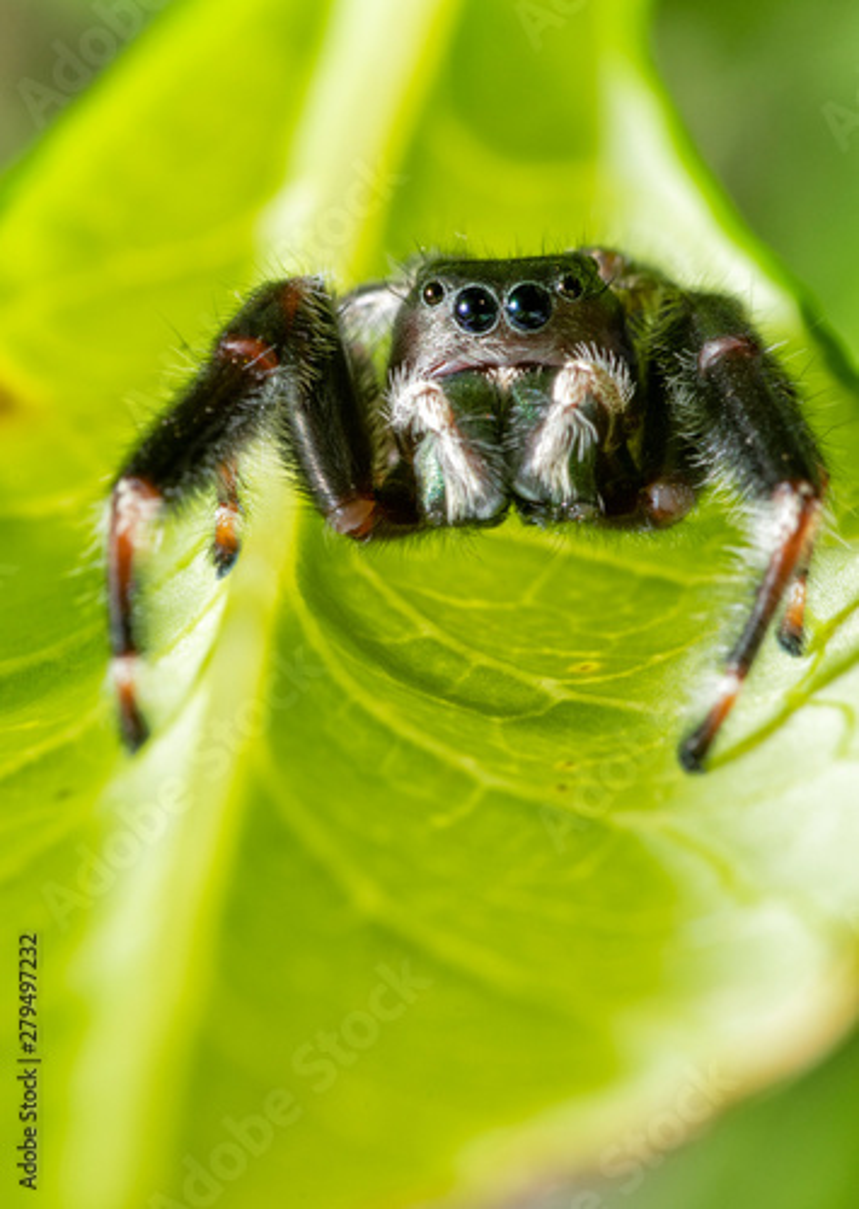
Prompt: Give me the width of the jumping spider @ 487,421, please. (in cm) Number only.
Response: 1.1

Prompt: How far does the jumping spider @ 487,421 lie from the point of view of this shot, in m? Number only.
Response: 0.038

